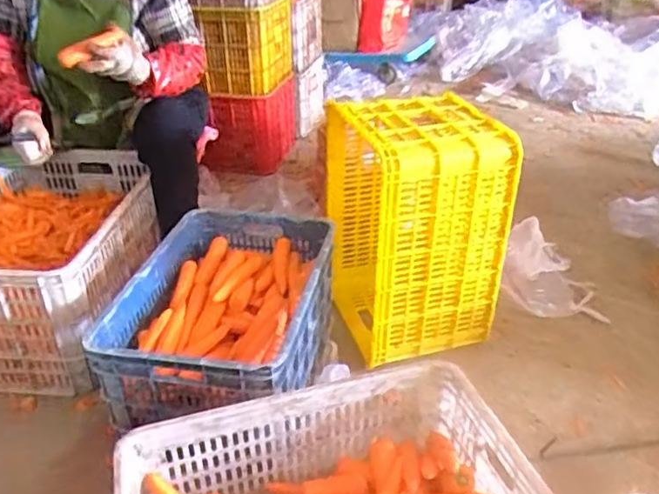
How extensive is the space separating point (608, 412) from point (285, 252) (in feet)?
2.597

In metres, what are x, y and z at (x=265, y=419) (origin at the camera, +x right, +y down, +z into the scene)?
(-0.096, 0.261, 0.925)

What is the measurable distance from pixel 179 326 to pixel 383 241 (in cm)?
45.5

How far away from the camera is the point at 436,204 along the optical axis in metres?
1.192

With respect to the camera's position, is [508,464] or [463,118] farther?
[463,118]

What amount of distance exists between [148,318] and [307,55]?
151.0cm

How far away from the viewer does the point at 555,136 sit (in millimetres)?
2767

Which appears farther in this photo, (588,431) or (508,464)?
(588,431)

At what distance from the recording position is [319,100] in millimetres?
2615

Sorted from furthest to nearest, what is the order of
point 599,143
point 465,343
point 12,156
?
point 599,143, point 12,156, point 465,343

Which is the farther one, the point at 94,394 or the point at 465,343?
the point at 465,343

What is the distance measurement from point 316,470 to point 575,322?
84.6 cm

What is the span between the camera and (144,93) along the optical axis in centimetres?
155.1

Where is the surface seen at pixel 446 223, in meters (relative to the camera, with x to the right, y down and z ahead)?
(0.235, -0.048, 1.230)

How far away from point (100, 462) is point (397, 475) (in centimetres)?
58.9

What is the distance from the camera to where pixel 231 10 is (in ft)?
6.765

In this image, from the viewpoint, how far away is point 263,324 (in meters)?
1.237

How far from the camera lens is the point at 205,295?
1352mm

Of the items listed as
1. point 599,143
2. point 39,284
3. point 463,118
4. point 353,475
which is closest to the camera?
point 353,475

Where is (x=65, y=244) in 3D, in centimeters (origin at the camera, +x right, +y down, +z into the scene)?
(-66.3, -0.5, 154.2)

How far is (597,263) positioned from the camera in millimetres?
1771

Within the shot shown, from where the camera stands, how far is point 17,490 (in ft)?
3.763

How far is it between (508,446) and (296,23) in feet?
6.386
